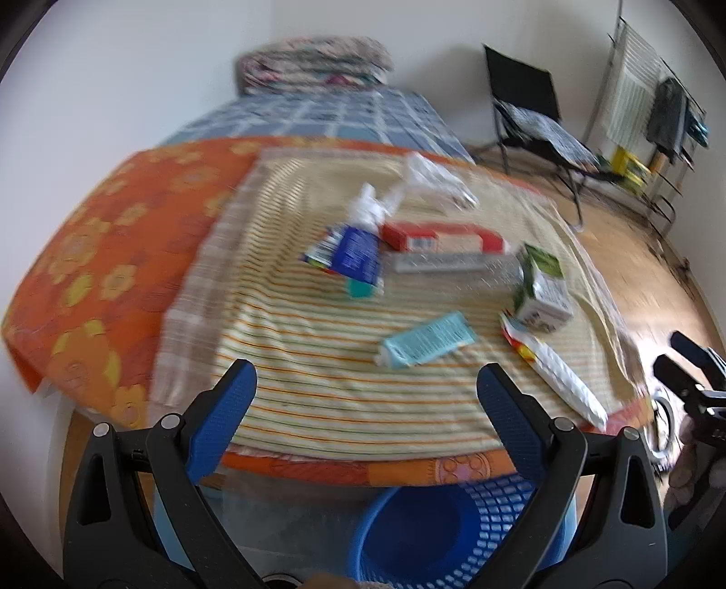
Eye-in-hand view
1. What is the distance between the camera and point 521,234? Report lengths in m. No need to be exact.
The depth is 0.41 m.
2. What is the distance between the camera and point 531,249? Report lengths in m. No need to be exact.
The depth is 0.32 m.
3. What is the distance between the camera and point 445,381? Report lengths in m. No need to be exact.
The depth is 0.23 m.
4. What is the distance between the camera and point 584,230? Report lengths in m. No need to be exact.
The depth is 1.17 m.
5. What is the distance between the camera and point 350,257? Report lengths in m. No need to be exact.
The depth is 0.25 m.
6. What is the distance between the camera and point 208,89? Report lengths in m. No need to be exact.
The depth is 0.82 m.
